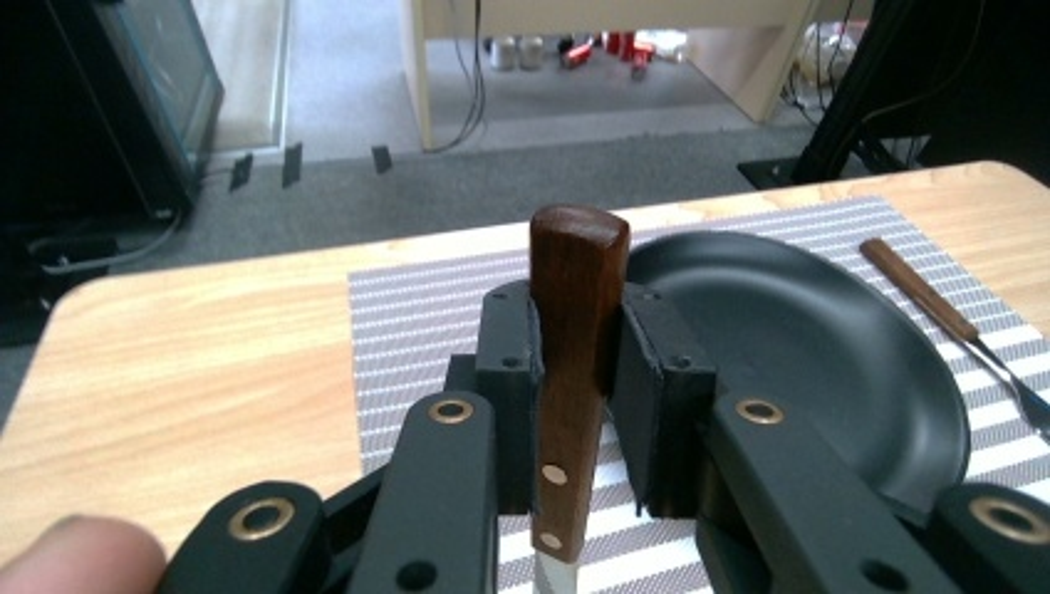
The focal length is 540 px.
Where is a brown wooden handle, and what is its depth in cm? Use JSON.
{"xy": [877, 251], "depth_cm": 40.6}
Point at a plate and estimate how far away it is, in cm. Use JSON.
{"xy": [811, 342], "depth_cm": 34.1}
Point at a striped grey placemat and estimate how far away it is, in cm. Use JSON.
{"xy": [414, 303], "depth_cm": 35.6}
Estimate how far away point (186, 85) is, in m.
1.57
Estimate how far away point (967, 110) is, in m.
1.22
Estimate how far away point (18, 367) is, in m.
1.11
